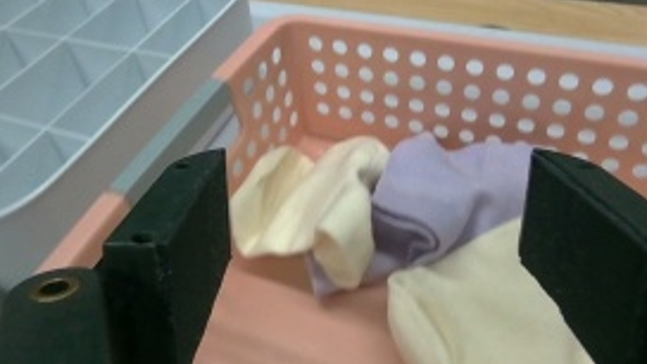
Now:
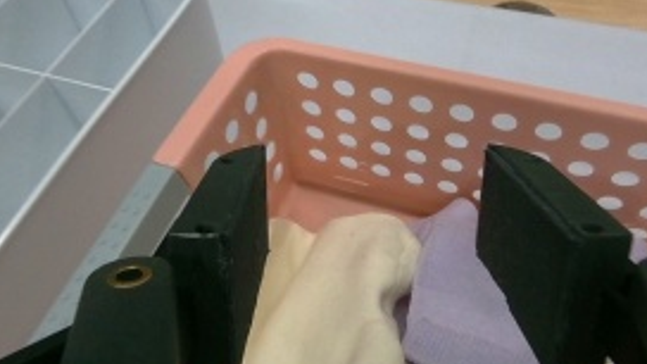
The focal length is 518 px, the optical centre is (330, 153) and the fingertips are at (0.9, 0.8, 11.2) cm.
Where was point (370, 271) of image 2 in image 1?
[352, 160]
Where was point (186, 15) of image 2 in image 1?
[233, 7]
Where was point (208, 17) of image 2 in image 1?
[248, 14]
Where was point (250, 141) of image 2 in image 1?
[274, 84]
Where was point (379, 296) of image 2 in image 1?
[357, 171]
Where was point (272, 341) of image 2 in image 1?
[284, 213]
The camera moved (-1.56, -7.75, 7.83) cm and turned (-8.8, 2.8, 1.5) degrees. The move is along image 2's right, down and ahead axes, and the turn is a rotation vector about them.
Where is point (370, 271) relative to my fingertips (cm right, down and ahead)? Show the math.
Match in image 1: (352, 160)
Lens distortion: small
Without the rotation = (352, 160) rotated by (8.8, -2.8, -1.5) degrees = (326, 80)
Shift in y = 80 − 271 = -191 px
Pixels from centre = 80 − 153 = -73 px
Depth = (focal length × move down − pixels from centre × move ahead) ÷ shift = (518 × (-7.75) − (-73) × 7.83) ÷ (-191) = (-4014.5 − (-571.59)) ÷ (-191) = -3442.91 ÷ (-191) = 18.0 cm
Right of the camera = (x − centre x) × depth ÷ focal length = (370 − 330) × 18.0 ÷ 518 = 1.4 cm
Down from the camera = (y − centre y) × depth ÷ focal length = (271 − 153) × 18.0 ÷ 518 = 4.1 cm
From the fingertips = (right, down, depth) − fingertips = (1.4, 4.1, 18.0) − (0.9, 0.8, 11.2) = (0.5, 3.3, 6.8) cm
Between the fingers? no
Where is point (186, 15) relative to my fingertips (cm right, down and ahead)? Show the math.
Match in image 1: (233, 7)
Lens distortion: small
Without the rotation = (233, 7) rotated by (8.8, -2.8, -1.5) degrees = (195, -83)
Shift in y = -83 − 15 = -98 px
Pixels from centre = -83 − 153 = -236 px
Depth = (focal length × move down − pixels from centre × move ahead) ÷ shift = (518 × (-7.75) − (-236) × 7.83) ÷ (-98) = (-4014.5 − (-1847.88)) ÷ (-98) = -2166.62 ÷ (-98) = 22.1 cm
Right of the camera = (x − centre x) × depth ÷ focal length = (186 − 330) × 22.1 ÷ 518 = -6.1 cm
Down from the camera = (y − centre y) × depth ÷ focal length = (15 − 153) × 22.1 ÷ 518 = -5.9 cm
From the fingertips = (right, down, depth) − fingertips = (-6.1, -5.9, 22.1) − (0.9, 0.8, 11.2) = (-7.0, -6.7, 10.9) cm
Between the fingers? no
